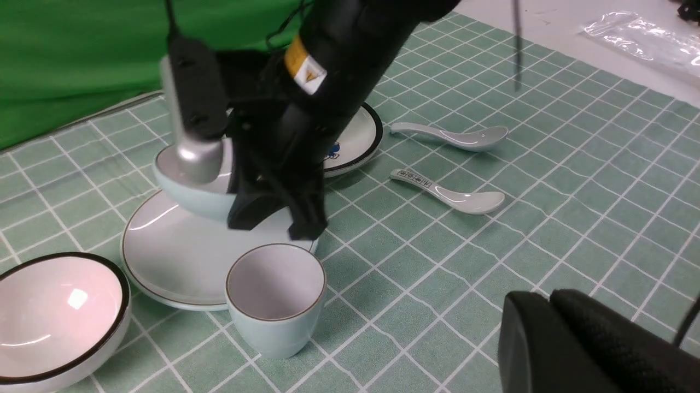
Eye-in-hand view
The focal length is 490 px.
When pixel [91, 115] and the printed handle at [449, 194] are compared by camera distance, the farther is pixel [91, 115].
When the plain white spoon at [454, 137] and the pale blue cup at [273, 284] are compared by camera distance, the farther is the plain white spoon.
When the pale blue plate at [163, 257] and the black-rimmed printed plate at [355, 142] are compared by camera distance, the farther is the black-rimmed printed plate.
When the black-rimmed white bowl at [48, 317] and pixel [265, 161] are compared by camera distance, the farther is the black-rimmed white bowl at [48, 317].
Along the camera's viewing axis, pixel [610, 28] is 92.6 cm out.
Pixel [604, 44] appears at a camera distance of 87.1 cm.
